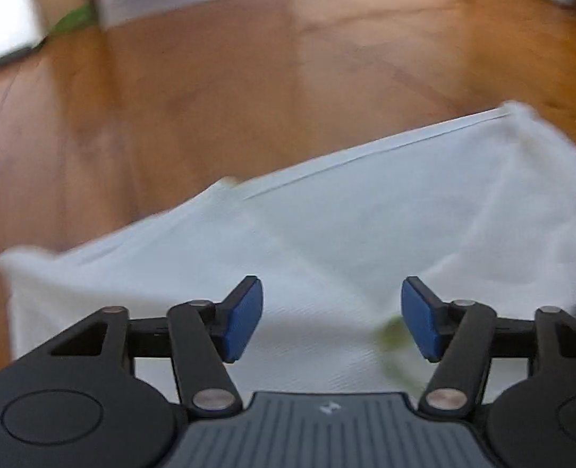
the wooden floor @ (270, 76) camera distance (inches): 16.6
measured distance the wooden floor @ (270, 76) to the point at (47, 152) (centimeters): 26.3
